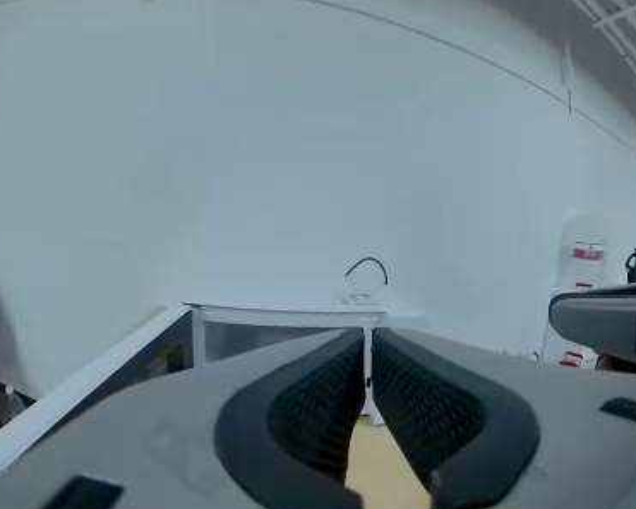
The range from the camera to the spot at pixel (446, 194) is 1008 mm.
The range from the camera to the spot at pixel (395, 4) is 813 mm.
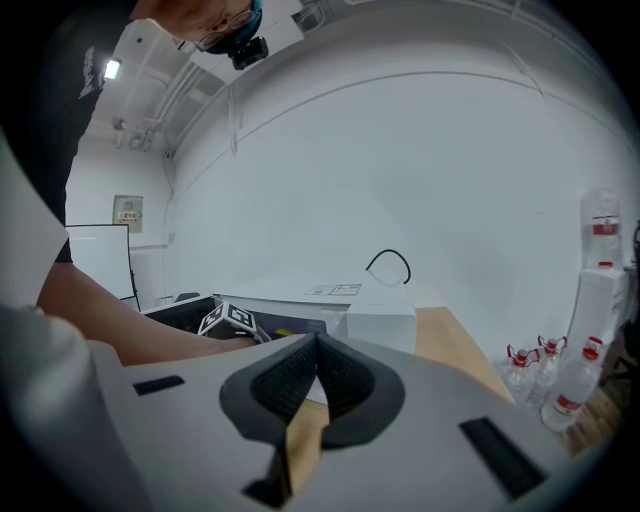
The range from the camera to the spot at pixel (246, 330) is 216 mm.
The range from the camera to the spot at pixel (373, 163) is 636 mm.
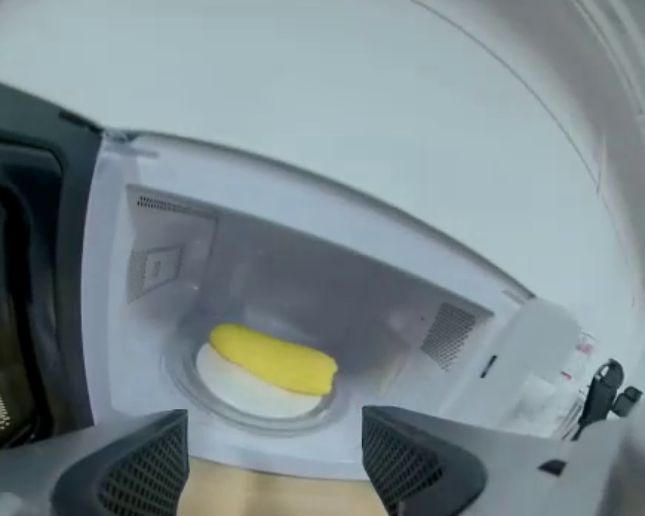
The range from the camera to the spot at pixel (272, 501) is 115 mm.
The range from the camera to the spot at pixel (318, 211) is 118 mm.
